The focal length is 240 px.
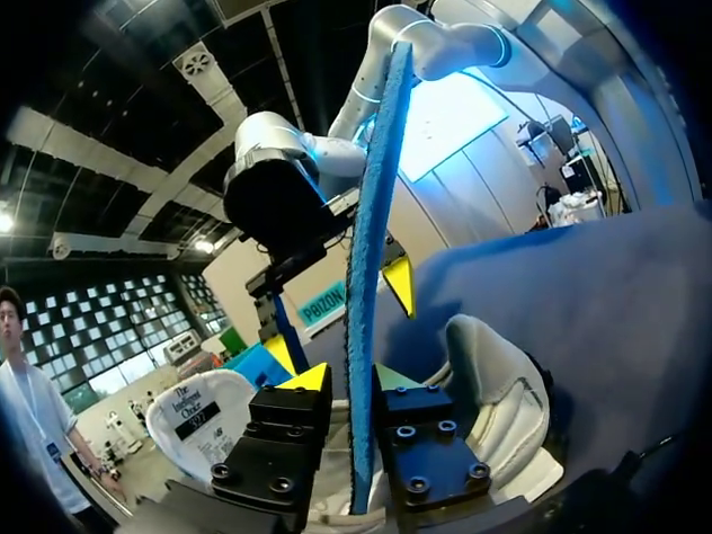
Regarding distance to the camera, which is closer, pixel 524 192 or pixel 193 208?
pixel 524 192

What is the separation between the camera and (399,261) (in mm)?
156

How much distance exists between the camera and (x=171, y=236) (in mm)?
5341

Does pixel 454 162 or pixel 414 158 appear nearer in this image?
pixel 414 158

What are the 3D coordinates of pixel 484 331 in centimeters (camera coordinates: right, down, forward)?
(5.9, 2.9, 9.5)

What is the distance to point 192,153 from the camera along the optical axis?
3.841m

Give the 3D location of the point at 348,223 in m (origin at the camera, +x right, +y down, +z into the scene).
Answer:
(-0.006, -0.036, 0.195)

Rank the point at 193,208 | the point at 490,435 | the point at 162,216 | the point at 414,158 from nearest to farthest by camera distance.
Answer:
1. the point at 490,435
2. the point at 414,158
3. the point at 162,216
4. the point at 193,208

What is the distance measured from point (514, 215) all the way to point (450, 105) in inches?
54.84

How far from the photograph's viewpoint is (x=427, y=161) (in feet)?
5.754

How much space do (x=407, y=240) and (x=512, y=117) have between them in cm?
217.0

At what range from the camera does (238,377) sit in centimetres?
12.6

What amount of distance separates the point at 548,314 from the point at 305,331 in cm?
167.7

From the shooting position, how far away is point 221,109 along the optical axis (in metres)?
3.405

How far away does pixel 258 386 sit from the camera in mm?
361

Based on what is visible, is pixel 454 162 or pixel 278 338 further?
pixel 454 162

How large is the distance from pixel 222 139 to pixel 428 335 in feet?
18.363

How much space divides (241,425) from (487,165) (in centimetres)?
278.2

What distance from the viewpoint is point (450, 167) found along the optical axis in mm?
2139

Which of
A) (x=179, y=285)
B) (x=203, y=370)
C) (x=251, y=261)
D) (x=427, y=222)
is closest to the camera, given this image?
(x=427, y=222)

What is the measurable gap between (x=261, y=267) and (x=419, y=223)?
1.619m

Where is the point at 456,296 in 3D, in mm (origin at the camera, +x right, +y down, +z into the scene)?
(201, 58, 443)

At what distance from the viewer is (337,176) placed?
1.115 feet
